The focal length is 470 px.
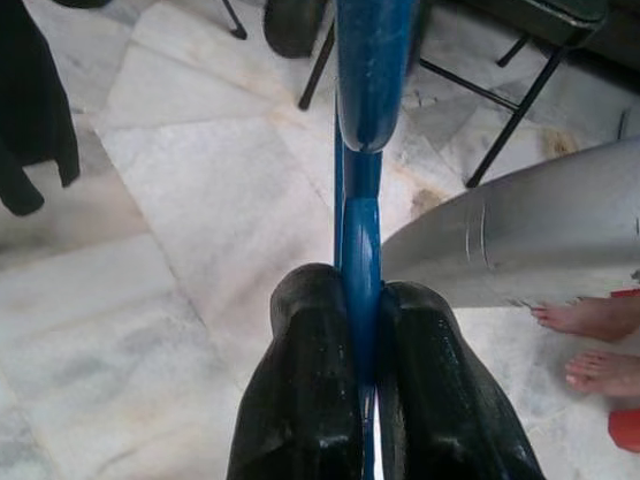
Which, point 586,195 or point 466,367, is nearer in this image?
point 466,367

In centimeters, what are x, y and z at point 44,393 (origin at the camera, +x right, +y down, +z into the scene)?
(-43.0, 23.9, 72.4)

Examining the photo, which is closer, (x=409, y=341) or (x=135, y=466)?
(x=409, y=341)

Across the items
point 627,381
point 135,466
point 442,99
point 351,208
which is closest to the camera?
point 351,208

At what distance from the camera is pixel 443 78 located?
117.0 cm

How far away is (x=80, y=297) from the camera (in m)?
0.79

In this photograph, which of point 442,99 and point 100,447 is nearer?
point 100,447

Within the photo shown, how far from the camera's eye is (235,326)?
32.10 inches

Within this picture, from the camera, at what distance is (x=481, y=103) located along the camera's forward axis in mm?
1172

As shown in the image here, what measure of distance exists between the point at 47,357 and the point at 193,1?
2.672 feet

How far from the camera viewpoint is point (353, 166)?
88mm

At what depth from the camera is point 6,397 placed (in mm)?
712

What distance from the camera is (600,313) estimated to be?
96.9 centimetres

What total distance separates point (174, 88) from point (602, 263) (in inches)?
35.13

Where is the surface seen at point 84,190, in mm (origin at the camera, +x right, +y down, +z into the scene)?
(-433, -91, 859)

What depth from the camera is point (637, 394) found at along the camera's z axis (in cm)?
86.5

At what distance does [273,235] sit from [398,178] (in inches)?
12.02

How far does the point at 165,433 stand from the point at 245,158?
0.52 m

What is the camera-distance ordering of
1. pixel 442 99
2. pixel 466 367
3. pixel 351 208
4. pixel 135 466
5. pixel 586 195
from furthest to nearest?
pixel 442 99, pixel 135 466, pixel 586 195, pixel 351 208, pixel 466 367

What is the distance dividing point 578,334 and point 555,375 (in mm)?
115

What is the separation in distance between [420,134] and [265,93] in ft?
1.17

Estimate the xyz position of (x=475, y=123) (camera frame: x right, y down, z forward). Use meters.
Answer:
(0.374, -0.279, 1.136)

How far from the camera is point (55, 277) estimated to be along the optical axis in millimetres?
792
